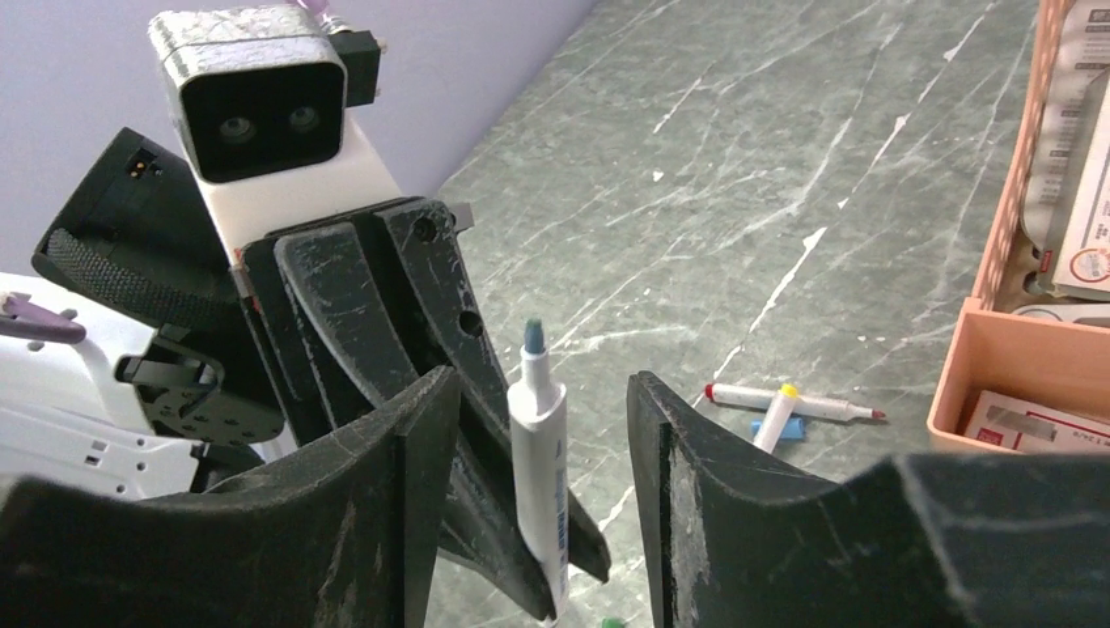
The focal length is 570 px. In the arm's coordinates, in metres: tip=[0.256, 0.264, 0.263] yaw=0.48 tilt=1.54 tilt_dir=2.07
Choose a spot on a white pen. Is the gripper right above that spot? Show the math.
White pen: pixel (537, 393)
Where the gripper would land: (783, 581)
Gap right in the image ≈ 0.010 m (as if seen from straight overhead; perspective puts the point's pixel left of the landing spot)
Gap up in the image ≈ -0.014 m (as if seen from straight overhead; perspective puts the point's pixel above the landing spot)
Image right, in the arm's axes = (cos(yaw), sin(yaw)) = (cos(0.48), sin(0.48)) = (0.887, 0.462)
Image up, in the arm's axes = (-sin(yaw), cos(yaw)) = (-0.462, 0.887)
Move = gap right · image right + gap up · image up = 0.010 · (0.887, 0.462) + (-0.014) · (-0.462, 0.887) = (0.015, -0.008) m
New position = tip + move = (0.256, 0.264) + (0.015, -0.008) = (0.271, 0.256) m
Length of the move = √(0.015² + (-0.008)²) = 0.017 m
Lined up (within 0.02 m)? 0.017 < 0.02, so yes
